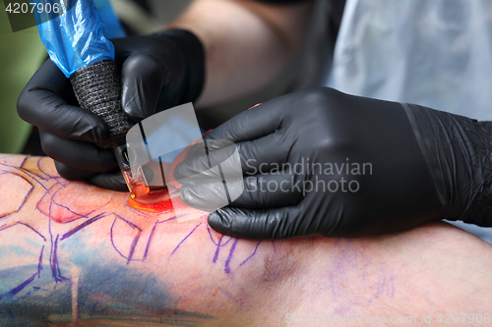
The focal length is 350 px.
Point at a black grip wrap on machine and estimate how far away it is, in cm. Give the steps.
Position in the image: (102, 97)
Edge pixels: (90, 65), (120, 144)
Span in pixels = √((120 - 90)² + (144 - 65)²) = 85 px
Actual span ≈ 5.3 cm
Distance from the camera = focal length · actual span / span in pixels = 350 · 5.3 / 85 = 21.8 cm
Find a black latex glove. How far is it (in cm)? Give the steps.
Position in the image: (140, 98)
Edge pixels: (43, 145), (201, 45)
Span in pixels = √((201 - 43)² + (145 - 45)²) = 187 px
Actual span ≈ 12.9 cm
Distance from the camera = focal length · actual span / span in pixels = 350 · 12.9 / 187 = 24.1 cm
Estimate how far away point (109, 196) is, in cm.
24.5
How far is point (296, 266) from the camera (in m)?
0.221
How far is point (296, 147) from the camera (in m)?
0.218
